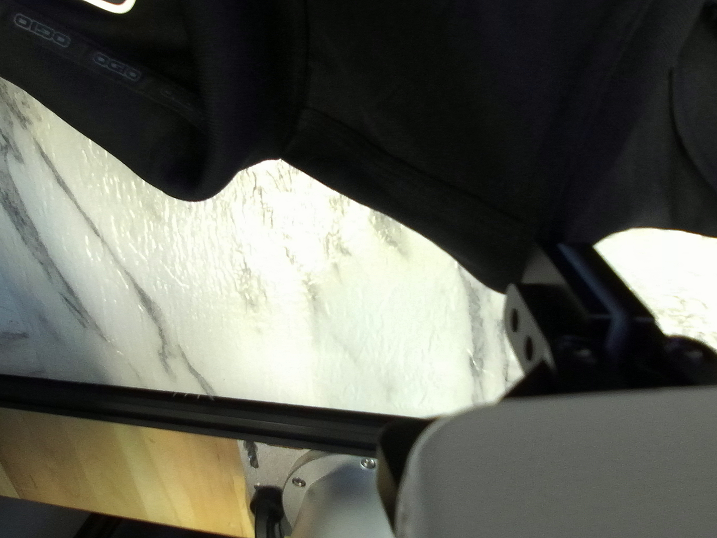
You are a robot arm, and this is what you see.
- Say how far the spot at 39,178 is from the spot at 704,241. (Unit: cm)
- I'd say 32.7 centimeters.
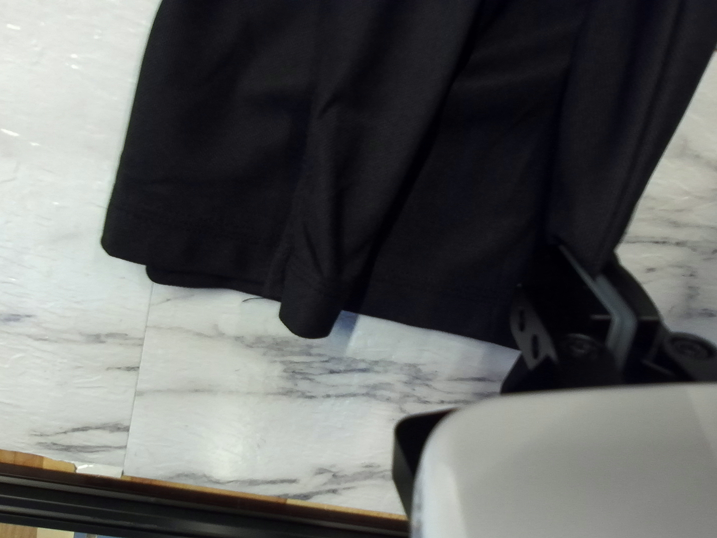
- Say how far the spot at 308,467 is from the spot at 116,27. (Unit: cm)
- I'd say 22.7 centimeters.
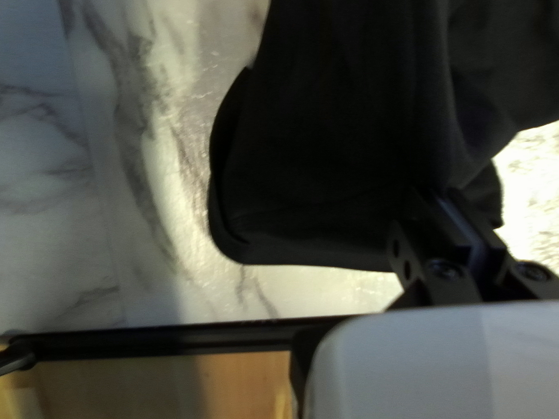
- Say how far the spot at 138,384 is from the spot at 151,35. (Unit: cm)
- I'd say 29.9 centimeters.
